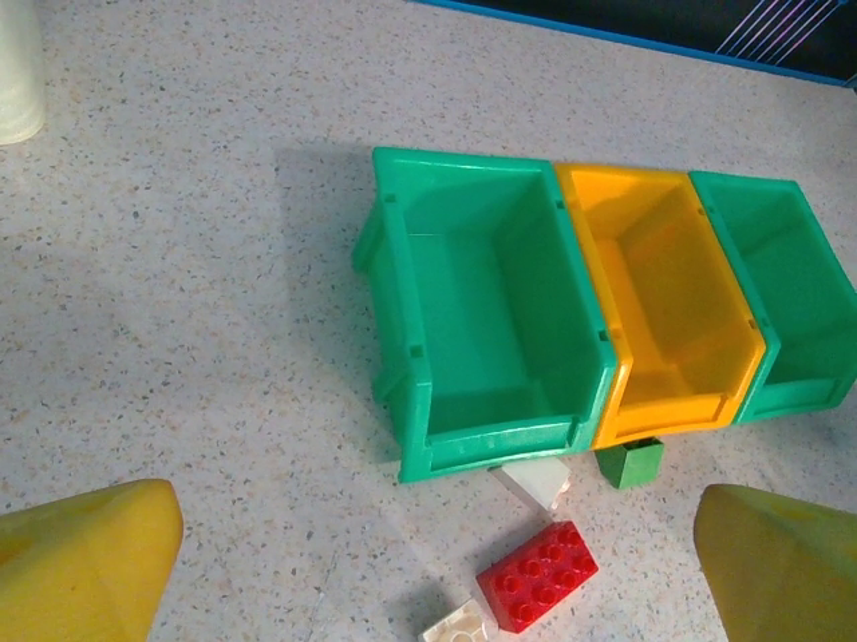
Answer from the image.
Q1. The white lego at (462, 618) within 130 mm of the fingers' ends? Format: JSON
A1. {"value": false}

